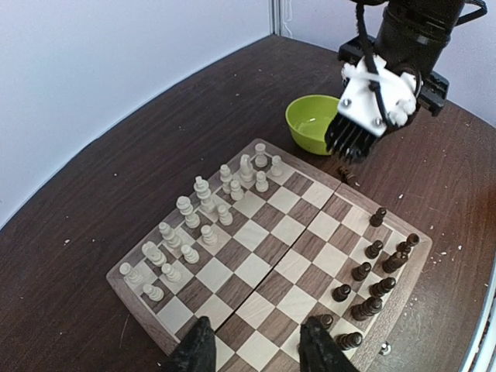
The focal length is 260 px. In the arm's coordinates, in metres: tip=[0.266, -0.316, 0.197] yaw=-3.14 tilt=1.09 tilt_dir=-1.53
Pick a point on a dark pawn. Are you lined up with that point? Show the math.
Dark pawn: pixel (386, 284)
Going straight down, the gripper lands at: (268, 351)
Gap right in the picture ≈ 0.112 m
Gap up in the picture ≈ 0.049 m
Picture right, in the arm's axes = (cos(yaw), sin(yaw)) = (cos(-3.14), sin(-3.14)) = (-1.000, -0.002)
Picture up, in the arm's axes = (-sin(yaw), cos(yaw)) = (0.002, -1.000)
Move = gap right * picture right + gap up * picture up = 0.112 * (-1.000, -0.002) + 0.049 * (0.002, -1.000) = (-0.112, -0.049) m
Target = tip + move = (0.266, -0.316) + (-0.112, -0.049) = (0.154, -0.365) m
Length of the move = sqrt((-0.112)^2 + (-0.049)^2) = 0.122 m
Lined up (within 0.02 m)? 0.122 >= 0.02, so no
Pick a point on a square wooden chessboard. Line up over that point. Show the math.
Square wooden chessboard: pixel (297, 236)
Going straight down, the gripper lands at: (268, 351)
Gap right in the picture ≈ 0.033 m
Gap up in the picture ≈ 0.123 m
Picture right, in the arm's axes = (cos(yaw), sin(yaw)) = (cos(-3.14), sin(-3.14)) = (-1.000, -0.002)
Picture up, in the arm's axes = (-sin(yaw), cos(yaw)) = (0.002, -1.000)
Move = gap right * picture right + gap up * picture up = 0.033 * (-1.000, -0.002) + 0.123 * (0.002, -1.000) = (-0.033, -0.123) m
Target = tip + move = (0.266, -0.316) + (-0.033, -0.123) = (0.233, -0.439) m
Length of the move = sqrt((-0.033)^2 + (-0.123)^2) = 0.127 m
Lined up to begin with (within 0.02 m)? 0.127 >= 0.02, so no
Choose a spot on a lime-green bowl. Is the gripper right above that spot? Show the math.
Lime-green bowl: pixel (311, 114)
Going straight down, the gripper lands at: (268, 351)
Gap right in the picture ≈ 0.078 m
Gap up in the picture ≈ 0.339 m
Picture right, in the arm's axes = (cos(yaw), sin(yaw)) = (cos(-3.14), sin(-3.14)) = (-1.000, -0.002)
Picture up, in the arm's axes = (-sin(yaw), cos(yaw)) = (0.002, -1.000)
Move = gap right * picture right + gap up * picture up = 0.078 * (-1.000, -0.002) + 0.339 * (0.002, -1.000) = (-0.077, -0.339) m
Target = tip + move = (0.266, -0.316) + (-0.077, -0.339) = (0.189, -0.655) m
Length of the move = sqrt((-0.077)^2 + (-0.339)^2) = 0.348 m
Lined up (within 0.02 m)? 0.348 >= 0.02, so no
